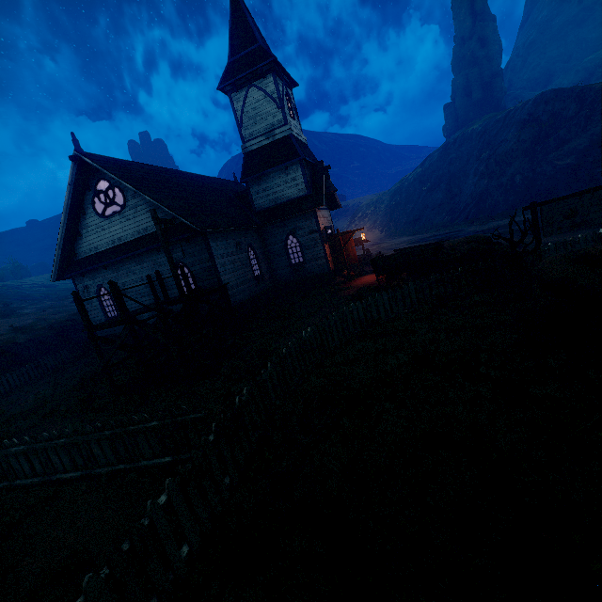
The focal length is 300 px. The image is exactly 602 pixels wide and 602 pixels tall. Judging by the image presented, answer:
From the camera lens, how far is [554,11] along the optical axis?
7975cm

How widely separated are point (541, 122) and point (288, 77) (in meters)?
34.4

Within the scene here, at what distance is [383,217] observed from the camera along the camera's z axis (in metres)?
58.2

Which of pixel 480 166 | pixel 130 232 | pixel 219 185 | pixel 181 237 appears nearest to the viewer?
pixel 181 237

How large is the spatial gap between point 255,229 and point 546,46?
338ft

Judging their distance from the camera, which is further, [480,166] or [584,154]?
[480,166]

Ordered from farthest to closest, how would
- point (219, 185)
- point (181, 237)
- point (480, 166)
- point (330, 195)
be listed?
point (480, 166)
point (219, 185)
point (330, 195)
point (181, 237)

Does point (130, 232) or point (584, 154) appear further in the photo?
point (584, 154)

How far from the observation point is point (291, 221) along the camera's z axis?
1919 centimetres

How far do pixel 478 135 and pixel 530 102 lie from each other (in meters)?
8.49

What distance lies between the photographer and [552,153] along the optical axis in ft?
104

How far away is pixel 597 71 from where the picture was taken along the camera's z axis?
56.0 m

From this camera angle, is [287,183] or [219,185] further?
[219,185]

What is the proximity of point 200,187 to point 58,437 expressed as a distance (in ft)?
57.8

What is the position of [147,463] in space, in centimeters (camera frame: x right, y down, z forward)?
(-280, 296, 548)

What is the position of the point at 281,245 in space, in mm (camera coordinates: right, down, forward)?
(-1270, -3625, 19828)

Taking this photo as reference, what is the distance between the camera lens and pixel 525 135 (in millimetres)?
35875

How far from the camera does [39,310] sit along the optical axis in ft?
111

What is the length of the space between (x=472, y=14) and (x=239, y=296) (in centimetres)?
7718

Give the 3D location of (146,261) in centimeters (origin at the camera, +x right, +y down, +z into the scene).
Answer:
(-826, -208, 1606)

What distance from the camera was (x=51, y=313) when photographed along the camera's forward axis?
2919 centimetres

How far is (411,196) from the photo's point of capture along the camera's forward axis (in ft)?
182

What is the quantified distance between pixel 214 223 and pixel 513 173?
36.7 metres
